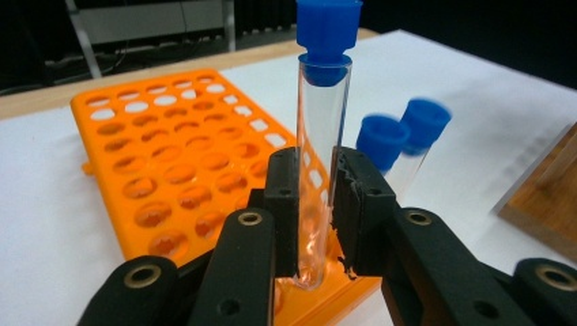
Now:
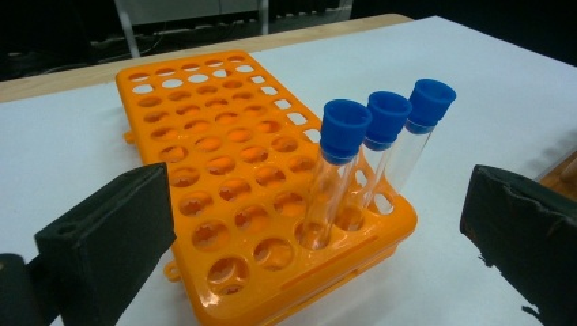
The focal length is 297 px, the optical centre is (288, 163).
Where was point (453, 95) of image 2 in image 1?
[448, 116]
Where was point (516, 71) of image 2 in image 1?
[479, 82]
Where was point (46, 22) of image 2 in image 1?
out of view
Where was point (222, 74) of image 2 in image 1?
[191, 94]
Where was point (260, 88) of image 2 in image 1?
[234, 109]
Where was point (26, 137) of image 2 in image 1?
out of view
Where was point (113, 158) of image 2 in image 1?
[70, 192]
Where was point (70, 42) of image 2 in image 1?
[21, 62]
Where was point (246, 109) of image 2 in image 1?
[220, 132]
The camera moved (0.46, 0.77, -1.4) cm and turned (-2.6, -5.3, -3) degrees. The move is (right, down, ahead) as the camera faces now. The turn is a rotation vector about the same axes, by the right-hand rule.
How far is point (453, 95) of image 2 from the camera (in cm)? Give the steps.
Match in image 1: (448, 116)
Lens distortion: small
With the camera's turn undone = (448, 116) rotated by (2.6, 5.3, 3) degrees = (490, 109)
Shift in x = 490 - 453 = 37 px
Pixels from centre = 490 - 288 = 202 px
Depth = (focal length * move right - pixels from centre * move ahead) / shift = (297 * 0.46 - 202 * (-1.4)) / 37 = (136.62 - (-282.8)) / 37 = 419.42 / 37 = 11.3 cm
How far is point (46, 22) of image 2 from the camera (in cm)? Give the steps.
Match in image 1: out of view, so can't triangulate
Depth: about 134.7 cm
